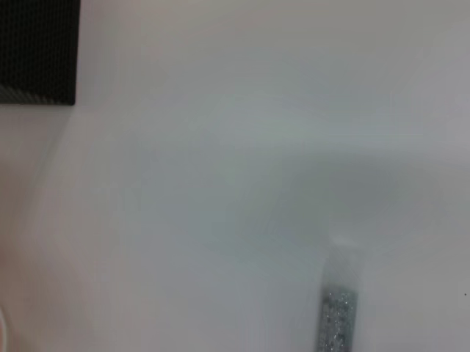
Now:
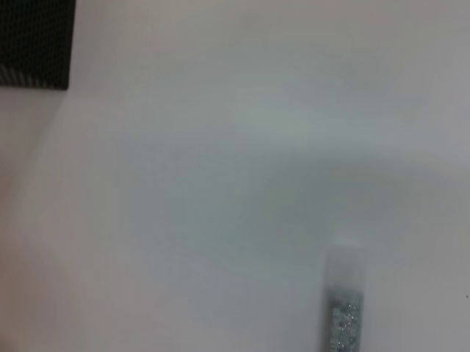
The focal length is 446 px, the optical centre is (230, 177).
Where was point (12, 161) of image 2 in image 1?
[26, 172]
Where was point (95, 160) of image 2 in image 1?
[100, 170]
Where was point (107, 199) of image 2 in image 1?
[113, 206]
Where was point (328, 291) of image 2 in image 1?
[324, 289]
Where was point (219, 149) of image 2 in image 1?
[215, 156]
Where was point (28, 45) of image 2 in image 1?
[33, 66]
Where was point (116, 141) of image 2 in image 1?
[119, 151]
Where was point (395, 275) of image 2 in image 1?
[387, 272]
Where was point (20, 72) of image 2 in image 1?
[27, 92]
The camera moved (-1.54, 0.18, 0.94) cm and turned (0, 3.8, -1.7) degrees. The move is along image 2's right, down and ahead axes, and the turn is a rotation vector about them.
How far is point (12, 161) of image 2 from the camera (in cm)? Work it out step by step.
Match in image 1: (26, 172)
Lens distortion: small
With the camera's turn undone = (26, 172) rotated by (0, -3.8, 1.7) degrees = (-11, 165)
Parallax in x = -11 − 12 = -23 px
Pixels from centre = -11 − 230 = -241 px
Depth = (focal length × move right − pixels from centre × move ahead) / parallax = (446 × (-1.54) − (-241) × 0.94) / (-23) = (-686.84 − (-226.54)) / (-23) = -460.3 / (-23) = 20.0 cm
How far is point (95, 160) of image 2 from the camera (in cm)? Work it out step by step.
Match in image 1: (100, 170)
Lens distortion: small
With the camera's turn undone = (100, 170) rotated by (0, -3.8, 1.7) degrees = (68, 165)
Parallax in x = 68 − 95 = -27 px
Pixels from centre = 68 − 230 = -162 px
Depth = (focal length × move right − pixels from centre × move ahead) / parallax = (446 × (-1.54) − (-162) × 0.94) / (-27) = (-686.84 − (-152.28)) / (-27) = -534.56 / (-27) = 19.8 cm
